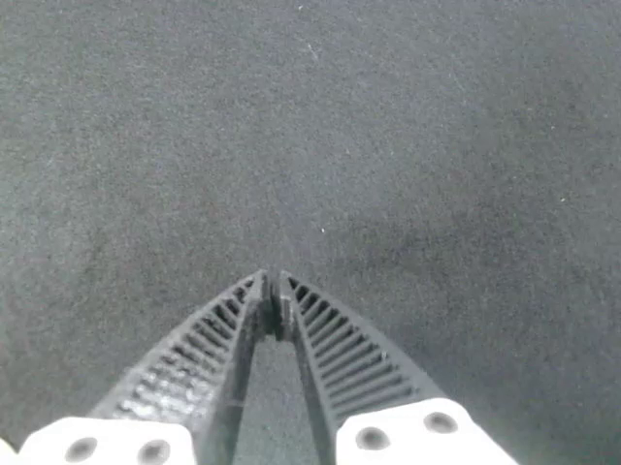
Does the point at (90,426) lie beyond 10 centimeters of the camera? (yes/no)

No

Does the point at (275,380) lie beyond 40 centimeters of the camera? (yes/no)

No

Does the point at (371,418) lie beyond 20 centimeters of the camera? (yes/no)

No

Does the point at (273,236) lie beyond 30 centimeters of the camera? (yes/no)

No

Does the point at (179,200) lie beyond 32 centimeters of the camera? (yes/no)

No

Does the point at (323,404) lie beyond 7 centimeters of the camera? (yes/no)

Yes

